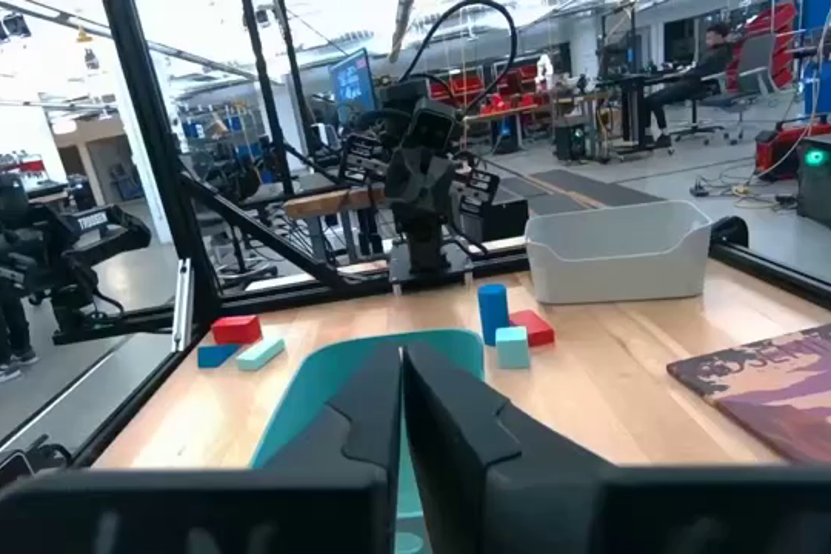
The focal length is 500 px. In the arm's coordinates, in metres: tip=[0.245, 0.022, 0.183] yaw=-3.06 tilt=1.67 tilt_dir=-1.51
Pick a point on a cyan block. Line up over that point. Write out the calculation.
Cyan block: at (510, 336)
Spot straight below the gripper: below the picture
Offset right in the picture ≈ 0.103 m
Offset up in the picture ≈ 0.344 m
Picture right, in the arm's axes = (cos(yaw), sin(yaw)) = (cos(-3.06), sin(-3.06)) = (-0.997, -0.082)
Picture up, in the arm's axes = (-sin(yaw), cos(yaw)) = (0.082, -0.997)
Move = offset right · picture right + offset up · picture up = 0.103 · (-0.997, -0.082) + 0.344 · (0.082, -0.997) = (-0.074, -0.351) m
Goal = tip + move = (0.245, 0.022) + (-0.074, -0.351) = (0.171, -0.329) m
Distance to move = √((-0.074)² + (-0.351)²) = 0.359 m
Lined up already (within 0.02 m)? 0.359 ≥ 0.02, so no
